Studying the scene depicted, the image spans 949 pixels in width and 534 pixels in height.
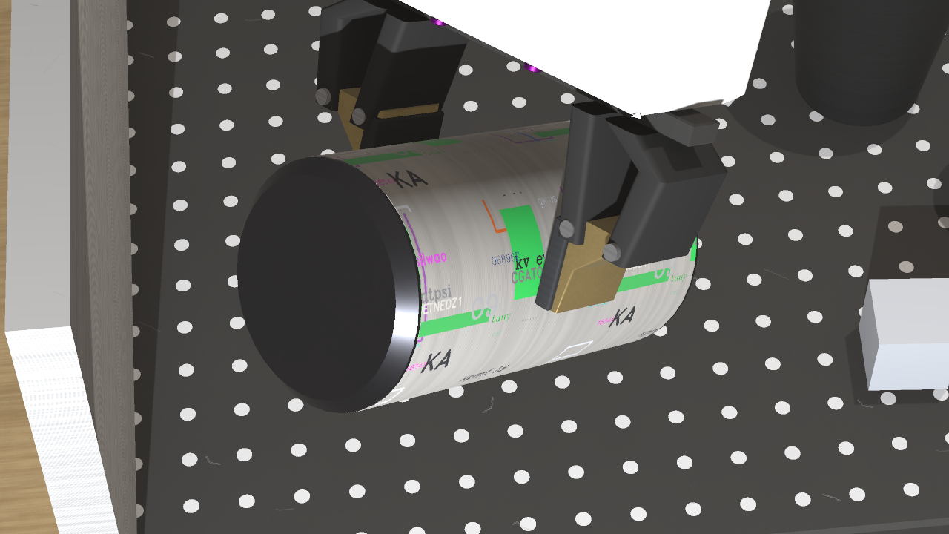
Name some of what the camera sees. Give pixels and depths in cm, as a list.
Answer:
- can (425,270): 57.8 cm

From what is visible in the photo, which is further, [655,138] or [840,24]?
[840,24]

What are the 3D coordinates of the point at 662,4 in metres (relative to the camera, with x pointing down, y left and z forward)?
(-0.062, -0.045, 0.558)

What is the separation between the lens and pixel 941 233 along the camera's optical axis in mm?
973

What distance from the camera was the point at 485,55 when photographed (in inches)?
40.70

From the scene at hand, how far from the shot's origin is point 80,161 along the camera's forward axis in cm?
78.9

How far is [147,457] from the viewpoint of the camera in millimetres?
906

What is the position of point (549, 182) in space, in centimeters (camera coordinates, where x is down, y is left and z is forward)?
(-2.2, -2.0, 62.2)

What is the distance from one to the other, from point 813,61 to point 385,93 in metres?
0.389

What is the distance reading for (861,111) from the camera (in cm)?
99.9

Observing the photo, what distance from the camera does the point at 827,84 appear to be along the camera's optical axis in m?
0.992

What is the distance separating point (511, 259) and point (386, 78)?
0.068m

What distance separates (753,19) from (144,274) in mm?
431

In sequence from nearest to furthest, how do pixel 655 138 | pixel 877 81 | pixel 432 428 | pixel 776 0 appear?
pixel 655 138
pixel 432 428
pixel 877 81
pixel 776 0

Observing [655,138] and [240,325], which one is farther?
[240,325]

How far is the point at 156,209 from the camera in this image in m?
0.981

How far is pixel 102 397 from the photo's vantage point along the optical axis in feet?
2.618

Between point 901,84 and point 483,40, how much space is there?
1.383 feet
